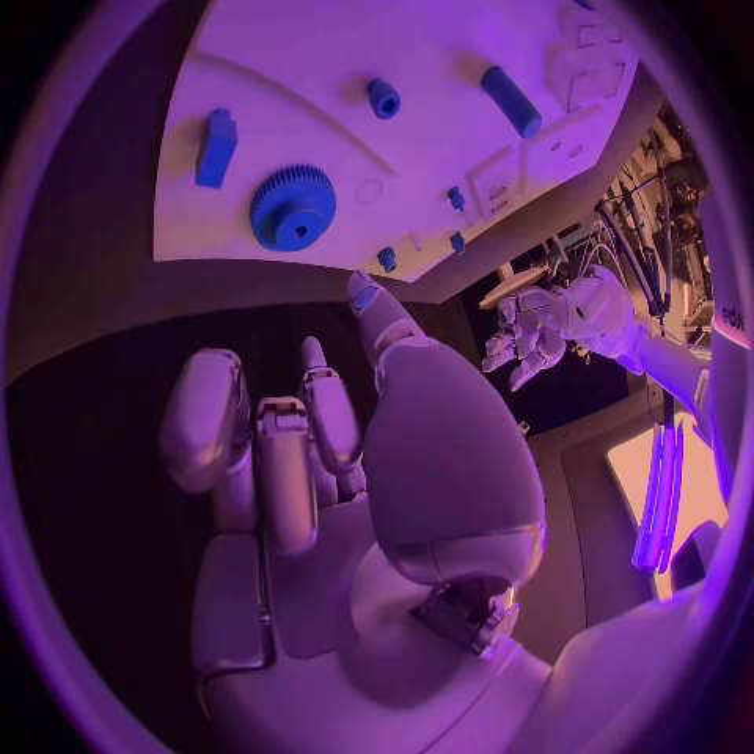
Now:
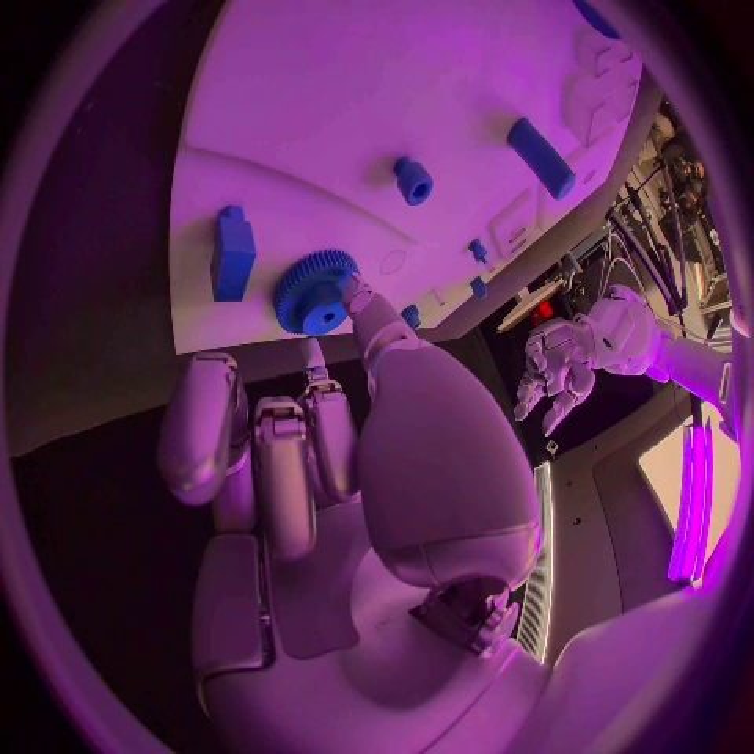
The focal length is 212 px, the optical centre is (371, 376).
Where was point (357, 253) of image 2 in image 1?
[334, 175]
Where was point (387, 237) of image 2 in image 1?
[363, 163]
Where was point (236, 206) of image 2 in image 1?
[225, 110]
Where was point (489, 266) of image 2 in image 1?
[468, 220]
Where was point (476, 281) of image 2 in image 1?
[456, 237]
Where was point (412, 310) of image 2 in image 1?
[388, 252]
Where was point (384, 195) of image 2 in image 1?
[358, 112]
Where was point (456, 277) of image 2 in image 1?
[434, 225]
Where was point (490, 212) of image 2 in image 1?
[470, 162]
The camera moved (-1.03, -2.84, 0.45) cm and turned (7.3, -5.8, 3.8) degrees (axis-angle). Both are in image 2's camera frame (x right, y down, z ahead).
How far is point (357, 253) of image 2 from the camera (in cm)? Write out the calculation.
In image 1: (334, 175)
Lens distortion: too large to triangulate
Depth by eye ≈ 12.9 cm
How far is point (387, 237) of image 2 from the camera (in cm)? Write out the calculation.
In image 1: (363, 163)
Lens distortion: too large to triangulate
Depth by eye ≈ 12.9 cm
